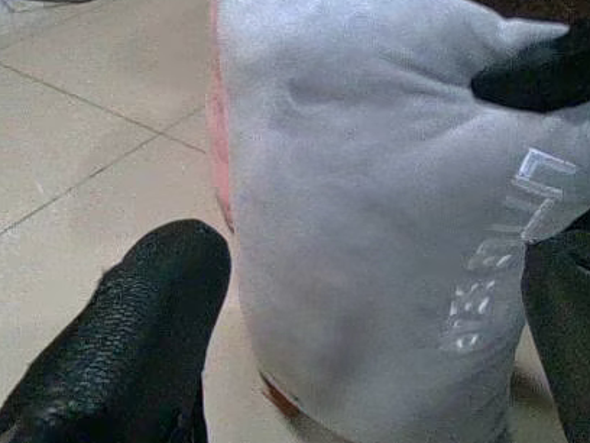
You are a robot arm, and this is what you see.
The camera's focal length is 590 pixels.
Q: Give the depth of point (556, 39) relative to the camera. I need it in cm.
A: 27.0 cm.
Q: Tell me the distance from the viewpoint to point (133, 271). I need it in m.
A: 0.077 m.
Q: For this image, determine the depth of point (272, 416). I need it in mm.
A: 566 mm.
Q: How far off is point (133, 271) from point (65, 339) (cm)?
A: 1.3 cm.
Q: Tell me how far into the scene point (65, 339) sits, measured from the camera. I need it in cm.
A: 6.8 cm.
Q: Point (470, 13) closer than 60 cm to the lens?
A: Yep.
